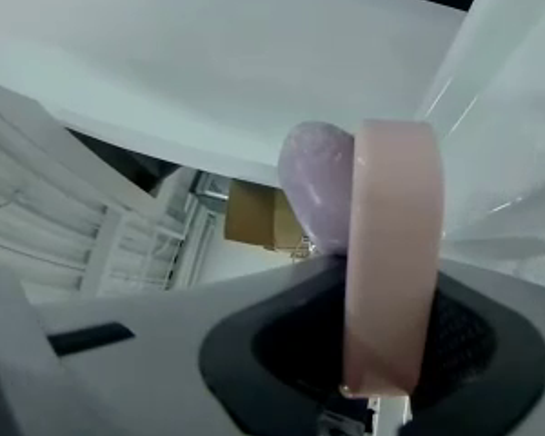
measured depth of pixel (297, 271): 0.10 m.
pixel (209, 160) depth value: 1.37 m.
Distance (pixel (213, 0), pixel (293, 269)): 0.39 m.
